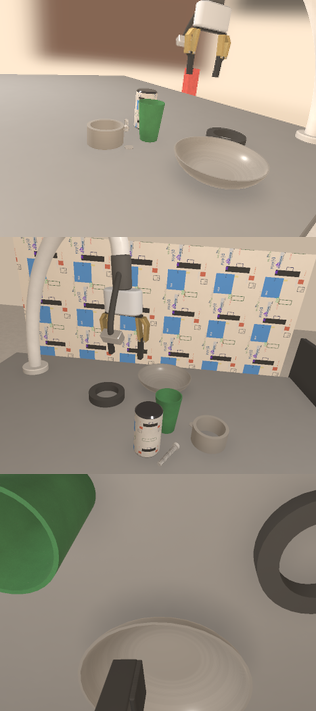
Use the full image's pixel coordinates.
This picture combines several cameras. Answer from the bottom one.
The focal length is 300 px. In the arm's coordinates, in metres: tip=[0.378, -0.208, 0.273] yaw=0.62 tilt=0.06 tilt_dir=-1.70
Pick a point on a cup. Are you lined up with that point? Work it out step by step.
Cup: at (17, 534)
Where the gripper would land: (223, 507)
Offset right in the picture ≈ -0.158 m
Offset up in the picture ≈ -0.001 m
Picture right, in the arm's axes = (cos(yaw), sin(yaw)) = (cos(0.62), sin(0.62)) = (0.814, 0.581)
Picture up, in the arm's axes = (-sin(yaw), cos(yaw)) = (-0.581, 0.814)
Move = offset right · picture right + offset up · picture up = -0.158 · (0.814, 0.581) + (-0.001) · (-0.581, 0.814) = (-0.128, -0.093) m
Goal = tip + move = (0.378, -0.208) + (-0.128, -0.093) = (0.250, -0.301) m
Length of the move = √((-0.128)² + (-0.093)²) = 0.158 m
Lined up (within 0.02 m)? 0.158 ≥ 0.02, so no
